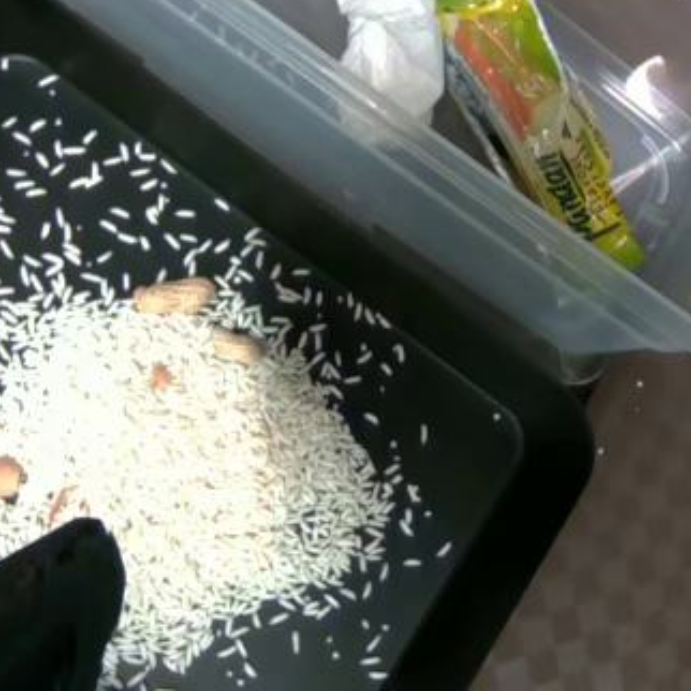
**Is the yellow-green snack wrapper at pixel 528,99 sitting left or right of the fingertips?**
Right

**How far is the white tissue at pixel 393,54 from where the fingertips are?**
200 mm

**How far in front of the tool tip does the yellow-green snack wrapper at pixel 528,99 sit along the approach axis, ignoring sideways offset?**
215 mm

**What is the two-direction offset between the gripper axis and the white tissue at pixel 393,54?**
11 mm left / 43 mm up

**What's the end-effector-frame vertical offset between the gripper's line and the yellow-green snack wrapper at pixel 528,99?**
24 mm up

